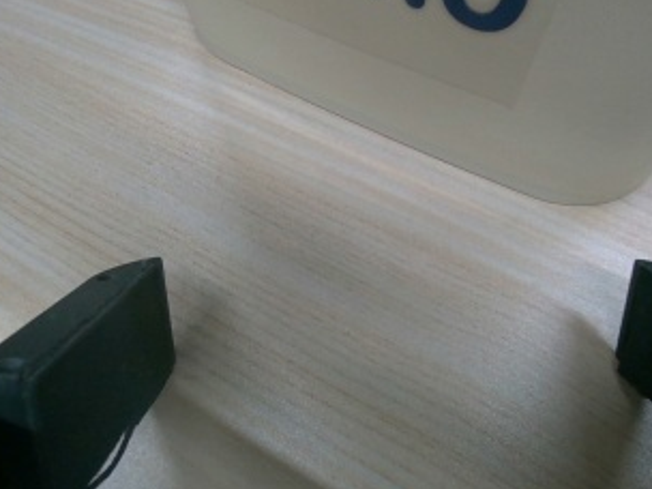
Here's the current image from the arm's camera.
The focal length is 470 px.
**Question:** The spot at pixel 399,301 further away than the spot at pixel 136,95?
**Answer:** No

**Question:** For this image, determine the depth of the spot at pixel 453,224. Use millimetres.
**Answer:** 110 millimetres

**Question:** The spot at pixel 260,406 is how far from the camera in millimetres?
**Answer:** 93 millimetres

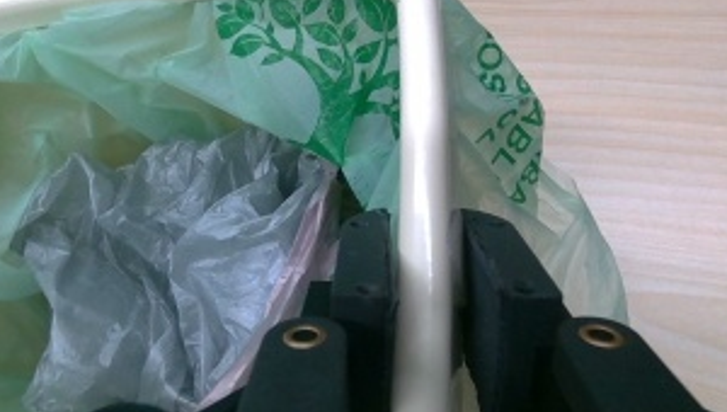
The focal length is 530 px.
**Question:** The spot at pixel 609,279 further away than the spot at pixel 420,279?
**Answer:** Yes

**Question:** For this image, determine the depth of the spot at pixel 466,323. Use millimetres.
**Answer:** 89 millimetres

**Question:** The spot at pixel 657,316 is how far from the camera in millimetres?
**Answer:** 207 millimetres

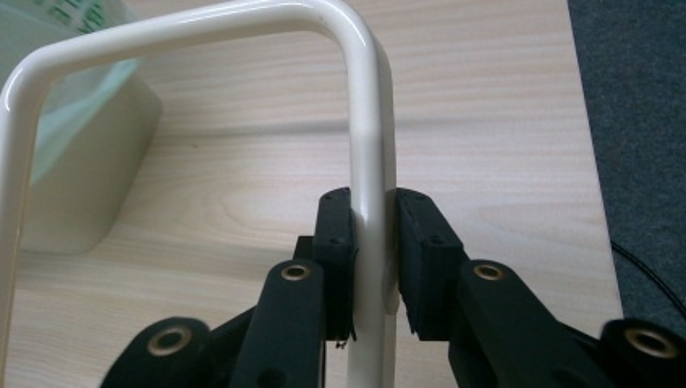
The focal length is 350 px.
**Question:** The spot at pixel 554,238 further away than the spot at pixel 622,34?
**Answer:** No

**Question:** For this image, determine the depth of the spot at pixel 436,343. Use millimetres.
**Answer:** 162 millimetres

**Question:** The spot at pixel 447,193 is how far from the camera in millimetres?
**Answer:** 193 millimetres

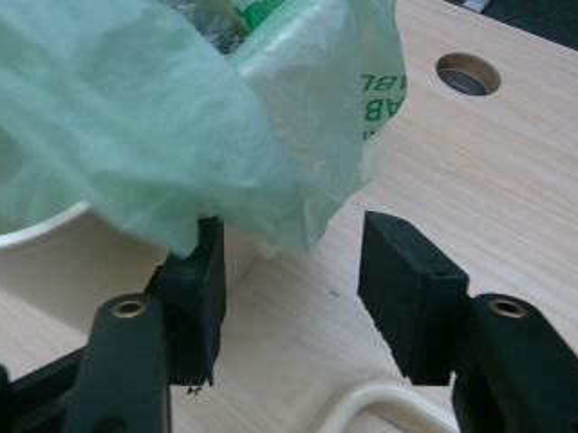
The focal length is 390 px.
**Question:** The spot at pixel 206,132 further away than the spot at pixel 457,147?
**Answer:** No

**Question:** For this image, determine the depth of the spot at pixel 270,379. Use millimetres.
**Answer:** 187 millimetres

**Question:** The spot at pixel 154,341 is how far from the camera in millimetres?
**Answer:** 59 millimetres

